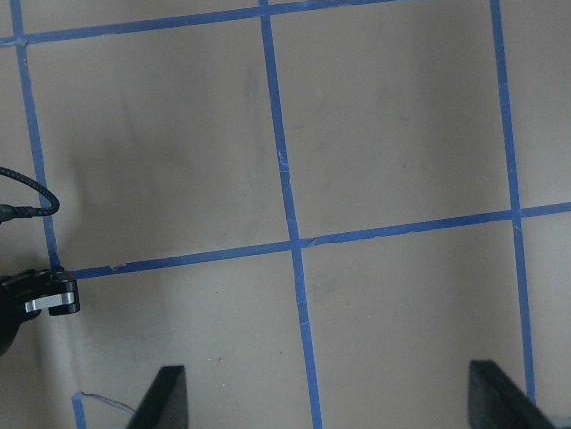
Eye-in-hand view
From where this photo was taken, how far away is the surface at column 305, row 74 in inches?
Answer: 18.5 inches
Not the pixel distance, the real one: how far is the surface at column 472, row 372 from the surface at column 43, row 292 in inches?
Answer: 14.1 inches
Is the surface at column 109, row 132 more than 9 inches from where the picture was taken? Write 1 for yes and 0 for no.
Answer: 1
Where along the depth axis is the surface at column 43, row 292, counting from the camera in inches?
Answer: 15.3 inches
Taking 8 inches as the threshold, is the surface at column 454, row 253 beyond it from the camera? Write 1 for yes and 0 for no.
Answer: 1
